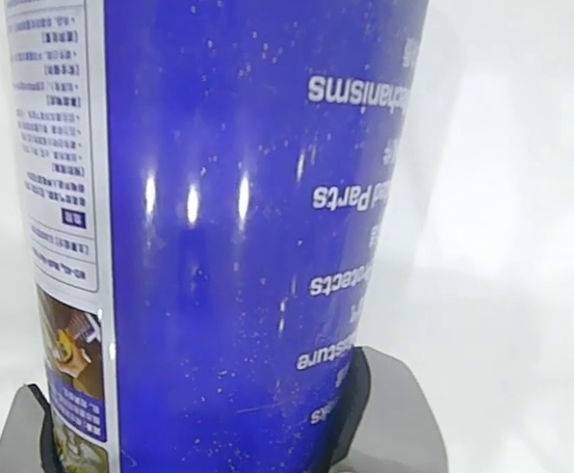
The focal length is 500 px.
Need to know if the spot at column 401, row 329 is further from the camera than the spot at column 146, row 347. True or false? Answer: true
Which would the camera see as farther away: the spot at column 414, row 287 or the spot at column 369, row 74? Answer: the spot at column 414, row 287
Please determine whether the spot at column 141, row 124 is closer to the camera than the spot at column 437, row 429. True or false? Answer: true
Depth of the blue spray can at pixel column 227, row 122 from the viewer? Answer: 6.7 centimeters
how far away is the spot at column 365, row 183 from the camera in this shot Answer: 8.5 centimeters
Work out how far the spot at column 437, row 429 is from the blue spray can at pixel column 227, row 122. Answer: 6.7 centimeters
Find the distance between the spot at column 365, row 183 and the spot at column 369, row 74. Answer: 1.6 centimeters
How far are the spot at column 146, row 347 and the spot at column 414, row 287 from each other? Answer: 8.3 centimeters
